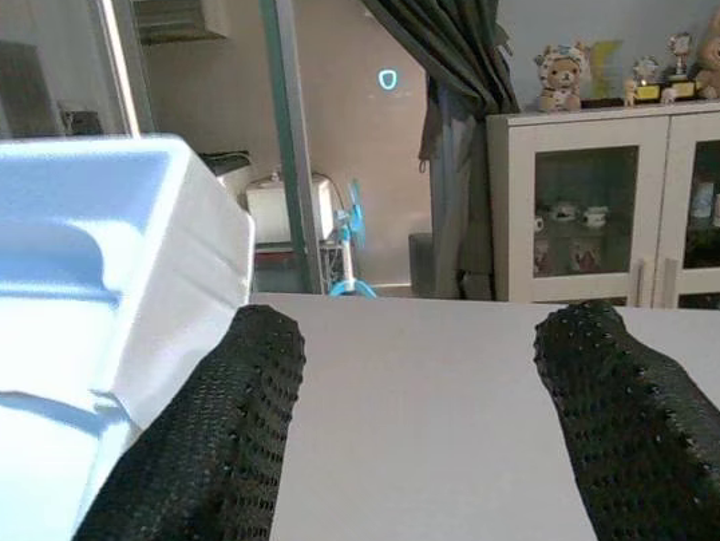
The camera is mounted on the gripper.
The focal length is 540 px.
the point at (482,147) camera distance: 131 cm
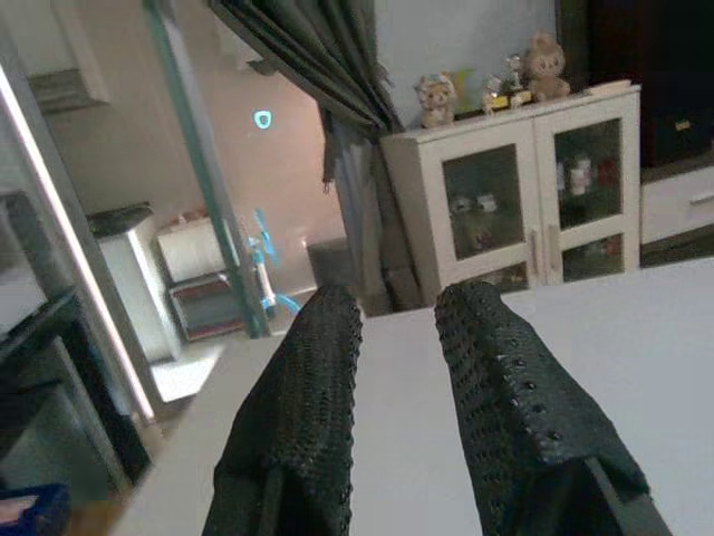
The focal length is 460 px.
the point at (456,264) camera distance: 119 cm
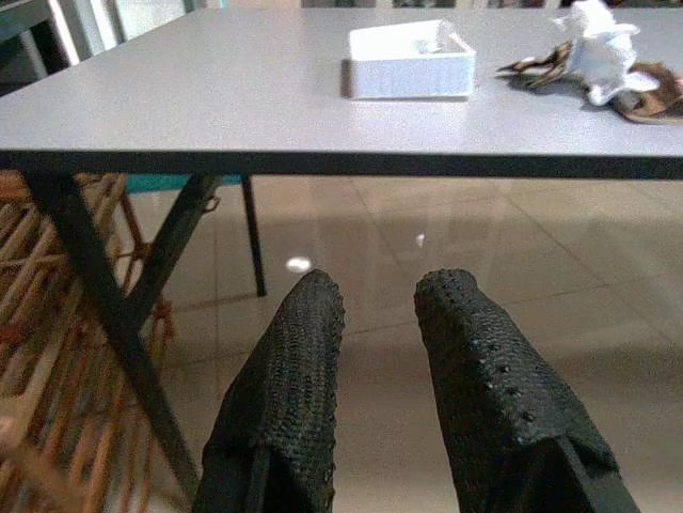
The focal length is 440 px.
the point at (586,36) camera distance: 34 cm
